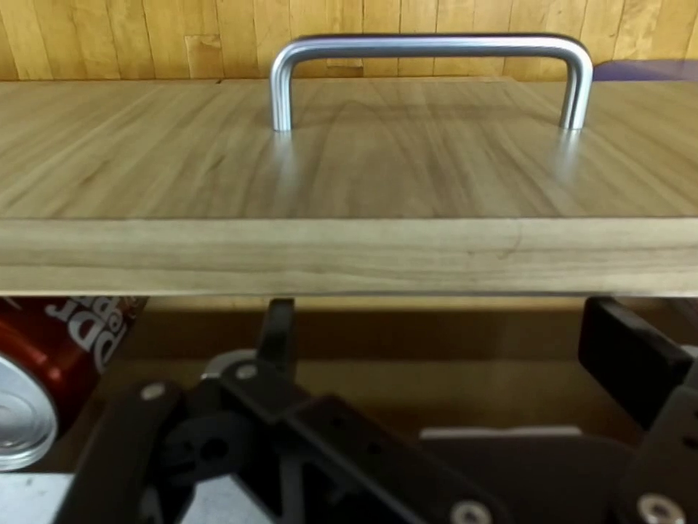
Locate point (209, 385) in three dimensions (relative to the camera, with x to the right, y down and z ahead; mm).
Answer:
(-31, 27, 118)

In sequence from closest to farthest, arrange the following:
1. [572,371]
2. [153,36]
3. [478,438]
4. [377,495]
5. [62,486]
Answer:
[377,495] → [478,438] → [62,486] → [572,371] → [153,36]

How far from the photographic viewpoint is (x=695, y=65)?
2.638 ft

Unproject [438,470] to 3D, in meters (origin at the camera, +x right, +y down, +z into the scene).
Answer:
(0.013, 0.031, 0.078)

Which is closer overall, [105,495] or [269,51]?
[105,495]

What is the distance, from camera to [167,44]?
0.854 metres

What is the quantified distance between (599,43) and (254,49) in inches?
21.55

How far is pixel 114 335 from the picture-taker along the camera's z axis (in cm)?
18.4

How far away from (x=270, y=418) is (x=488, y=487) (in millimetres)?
39

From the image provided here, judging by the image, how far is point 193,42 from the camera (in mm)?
853

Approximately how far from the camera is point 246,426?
110mm

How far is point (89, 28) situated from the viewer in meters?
0.843

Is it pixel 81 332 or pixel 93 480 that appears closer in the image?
pixel 93 480

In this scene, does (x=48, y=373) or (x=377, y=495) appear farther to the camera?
(x=48, y=373)

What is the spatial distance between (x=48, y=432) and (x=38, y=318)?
0.111ft

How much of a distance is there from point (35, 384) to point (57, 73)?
89.6 centimetres

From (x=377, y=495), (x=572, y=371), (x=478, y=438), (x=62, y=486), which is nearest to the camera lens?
(x=377, y=495)

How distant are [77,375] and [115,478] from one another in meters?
0.090

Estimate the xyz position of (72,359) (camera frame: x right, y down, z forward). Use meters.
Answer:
(-0.085, 0.030, 0.161)

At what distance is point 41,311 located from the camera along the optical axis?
0.527 feet

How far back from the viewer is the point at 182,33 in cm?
84.6

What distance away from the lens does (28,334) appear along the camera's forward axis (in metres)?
0.154

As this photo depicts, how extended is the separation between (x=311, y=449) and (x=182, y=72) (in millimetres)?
899
